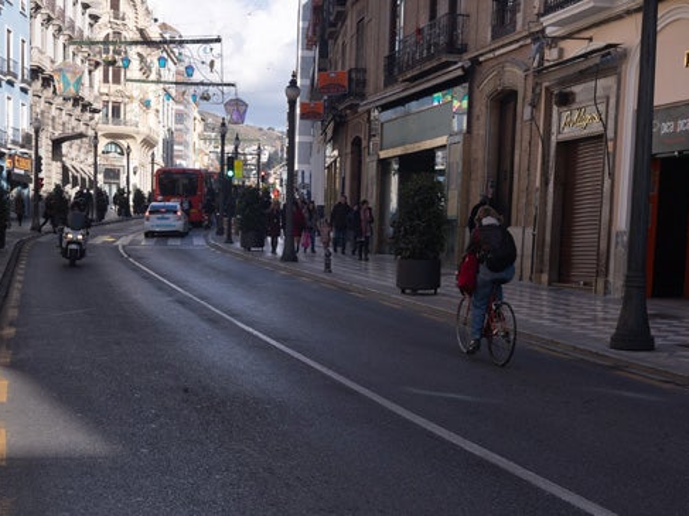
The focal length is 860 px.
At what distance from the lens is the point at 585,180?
18.5 m

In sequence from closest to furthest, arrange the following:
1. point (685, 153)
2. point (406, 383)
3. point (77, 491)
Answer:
point (77, 491)
point (406, 383)
point (685, 153)

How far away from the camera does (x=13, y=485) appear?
4.61m

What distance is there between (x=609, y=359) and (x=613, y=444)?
149 inches

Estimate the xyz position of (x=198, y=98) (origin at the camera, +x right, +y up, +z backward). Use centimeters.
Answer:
(-732, 804, -4364)

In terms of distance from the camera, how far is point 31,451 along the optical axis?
5.24 metres

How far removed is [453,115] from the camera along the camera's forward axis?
24360mm

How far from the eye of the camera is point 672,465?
525 centimetres

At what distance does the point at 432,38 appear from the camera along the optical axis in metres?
24.8

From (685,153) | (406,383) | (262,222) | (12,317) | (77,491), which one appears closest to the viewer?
(77,491)

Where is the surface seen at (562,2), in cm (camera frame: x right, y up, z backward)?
(453, 532, -1787)

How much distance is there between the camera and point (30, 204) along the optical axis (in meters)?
54.3

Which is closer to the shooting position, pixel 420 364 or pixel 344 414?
pixel 344 414

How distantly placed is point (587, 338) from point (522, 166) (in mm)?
10404

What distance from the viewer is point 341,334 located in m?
10.7

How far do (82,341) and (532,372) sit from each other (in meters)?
4.83

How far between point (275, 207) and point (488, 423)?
987 inches

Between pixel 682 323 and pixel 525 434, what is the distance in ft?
25.2

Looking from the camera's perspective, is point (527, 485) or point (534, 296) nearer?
point (527, 485)

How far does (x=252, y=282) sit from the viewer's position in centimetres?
1776

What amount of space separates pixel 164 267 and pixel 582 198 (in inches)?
389

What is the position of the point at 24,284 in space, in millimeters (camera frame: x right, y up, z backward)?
(-5845, -492, -15938)
